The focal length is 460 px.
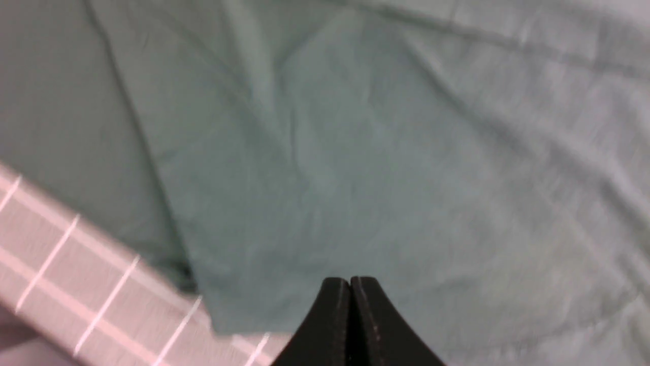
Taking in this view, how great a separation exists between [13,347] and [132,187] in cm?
30.2

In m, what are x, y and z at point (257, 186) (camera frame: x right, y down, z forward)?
(-0.049, -0.003, 0.293)

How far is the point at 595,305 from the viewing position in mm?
276

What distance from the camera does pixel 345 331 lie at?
0.089 m

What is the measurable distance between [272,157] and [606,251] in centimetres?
21.1

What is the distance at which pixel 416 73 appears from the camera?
0.952 ft

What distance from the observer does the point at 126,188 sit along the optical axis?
11.79 inches

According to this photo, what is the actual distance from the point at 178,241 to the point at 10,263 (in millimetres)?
120

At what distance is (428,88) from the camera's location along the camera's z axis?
289 millimetres

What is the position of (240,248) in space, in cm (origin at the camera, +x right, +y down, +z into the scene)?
(-5.9, 3.6, 29.0)

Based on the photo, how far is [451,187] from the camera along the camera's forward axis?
28.5 centimetres

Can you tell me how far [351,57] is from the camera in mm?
293

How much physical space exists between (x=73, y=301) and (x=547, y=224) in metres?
0.306

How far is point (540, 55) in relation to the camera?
0.287 m

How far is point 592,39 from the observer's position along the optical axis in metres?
0.286

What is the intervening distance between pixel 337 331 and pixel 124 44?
0.289m

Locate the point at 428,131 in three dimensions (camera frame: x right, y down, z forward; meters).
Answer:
(0.059, -0.037, 0.288)

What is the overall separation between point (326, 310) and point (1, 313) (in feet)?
1.989
